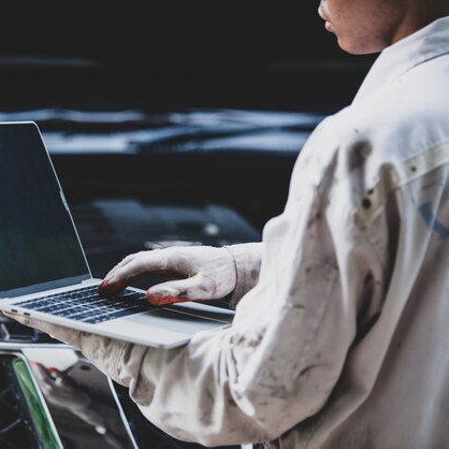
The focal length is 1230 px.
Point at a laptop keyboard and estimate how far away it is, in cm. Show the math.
Position in the image: (89, 305)
Edges: (14, 304), (153, 307)
Size in pixels = sqrt((153 - 14)**2 + (307 - 304)**2) = 139 px
Actual size ~ 14.9 cm
Distance = focal length * actual size / size in pixels = 1230 * 14.9 / 139 = 131.8 cm
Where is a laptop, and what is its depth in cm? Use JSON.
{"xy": [40, 240], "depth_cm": 143.7}
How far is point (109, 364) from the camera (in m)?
1.218
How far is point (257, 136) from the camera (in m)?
2.289
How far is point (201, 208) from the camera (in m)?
2.220
